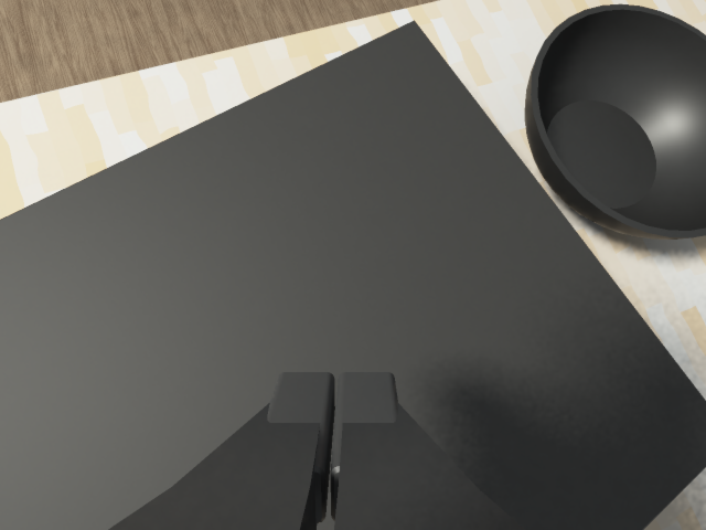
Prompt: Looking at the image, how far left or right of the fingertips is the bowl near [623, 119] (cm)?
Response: 13.9 centimeters right

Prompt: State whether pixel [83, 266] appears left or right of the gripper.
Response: left

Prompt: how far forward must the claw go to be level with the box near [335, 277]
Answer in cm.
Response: ~7.6 centimeters

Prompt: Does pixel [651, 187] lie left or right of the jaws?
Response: right

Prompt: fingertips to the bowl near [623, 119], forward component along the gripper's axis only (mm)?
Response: ~179 millimeters

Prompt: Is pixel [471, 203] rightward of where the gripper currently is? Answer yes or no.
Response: yes

